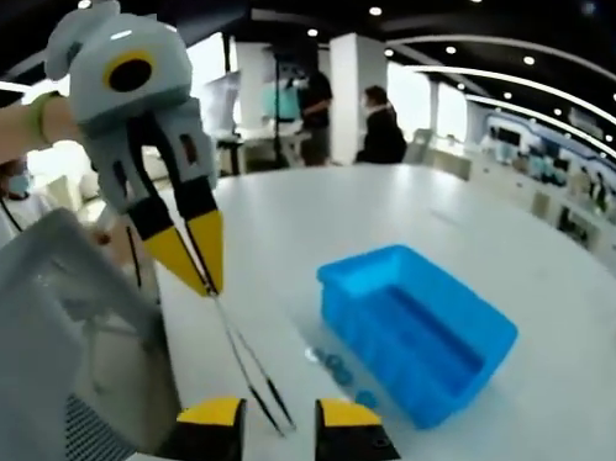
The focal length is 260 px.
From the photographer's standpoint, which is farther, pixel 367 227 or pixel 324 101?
pixel 324 101

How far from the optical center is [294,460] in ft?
0.41

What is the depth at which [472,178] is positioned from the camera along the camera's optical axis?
7.647 ft

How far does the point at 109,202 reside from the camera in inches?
4.92

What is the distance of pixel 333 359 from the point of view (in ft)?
0.69

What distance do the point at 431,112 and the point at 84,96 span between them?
5921mm

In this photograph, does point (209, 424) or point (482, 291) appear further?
point (482, 291)

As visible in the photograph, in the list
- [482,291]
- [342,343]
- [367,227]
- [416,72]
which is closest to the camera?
[342,343]

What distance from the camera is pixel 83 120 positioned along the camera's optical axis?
0.10m

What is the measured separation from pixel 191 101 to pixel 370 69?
13.599 feet

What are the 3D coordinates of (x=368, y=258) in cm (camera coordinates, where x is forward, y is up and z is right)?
(27.5, -2.8, 6.5)

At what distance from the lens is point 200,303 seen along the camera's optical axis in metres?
0.27

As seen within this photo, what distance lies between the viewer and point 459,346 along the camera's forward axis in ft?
0.72

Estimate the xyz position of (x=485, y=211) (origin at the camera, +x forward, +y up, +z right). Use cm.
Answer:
(66.1, 7.8, 53.5)

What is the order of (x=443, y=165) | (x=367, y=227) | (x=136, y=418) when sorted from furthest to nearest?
(x=443, y=165)
(x=367, y=227)
(x=136, y=418)

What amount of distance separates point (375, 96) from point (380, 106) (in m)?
0.09

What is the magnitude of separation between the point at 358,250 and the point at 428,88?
18.578 feet

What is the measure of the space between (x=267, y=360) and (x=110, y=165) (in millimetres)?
197

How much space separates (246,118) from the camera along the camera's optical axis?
3904 mm

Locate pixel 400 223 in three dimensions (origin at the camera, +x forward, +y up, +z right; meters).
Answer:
(0.499, 0.017, 0.183)

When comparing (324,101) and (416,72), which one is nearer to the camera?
(324,101)

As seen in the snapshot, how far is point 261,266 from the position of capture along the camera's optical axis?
1.118 ft

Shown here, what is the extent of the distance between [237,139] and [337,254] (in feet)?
1.98
